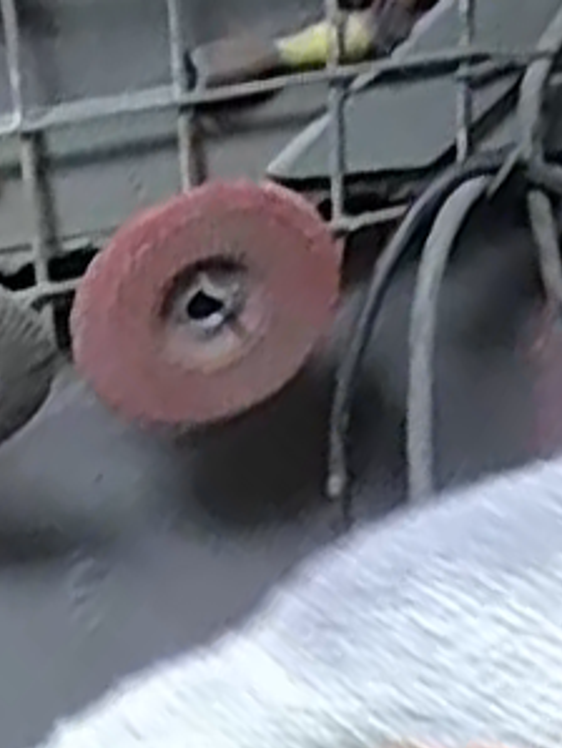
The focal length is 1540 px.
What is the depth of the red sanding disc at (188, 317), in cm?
51.6
